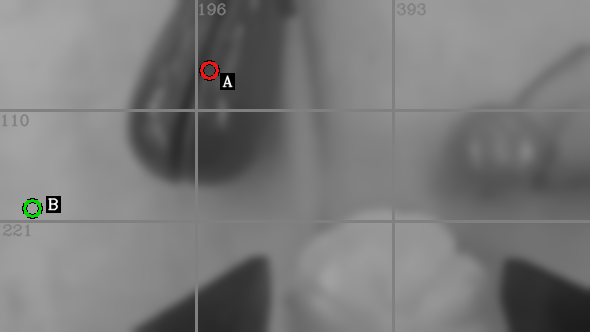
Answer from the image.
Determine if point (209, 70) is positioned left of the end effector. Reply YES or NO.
YES.
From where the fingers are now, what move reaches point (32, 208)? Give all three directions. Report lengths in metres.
Measured from the fingertips in the gripper frame, point (32, 208) lies 0.102 meters to the left, 0.008 meters up and 0.030 meters forward.
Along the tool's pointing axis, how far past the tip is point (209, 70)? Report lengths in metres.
The forward distance from the fingertips along the approach axis to point (209, 70) is 0.010 meters.
